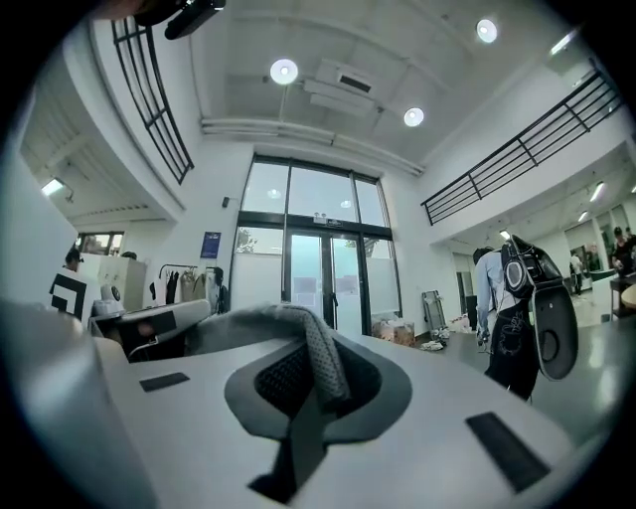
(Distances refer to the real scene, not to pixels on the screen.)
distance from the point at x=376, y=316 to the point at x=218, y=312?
286 cm.
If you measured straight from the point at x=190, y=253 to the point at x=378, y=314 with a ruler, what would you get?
370 cm.
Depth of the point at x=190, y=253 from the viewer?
201 cm.
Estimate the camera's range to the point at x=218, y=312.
177 cm.
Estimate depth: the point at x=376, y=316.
292 cm.
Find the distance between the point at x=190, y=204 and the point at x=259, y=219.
137 cm.
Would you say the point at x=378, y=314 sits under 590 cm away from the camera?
Yes.
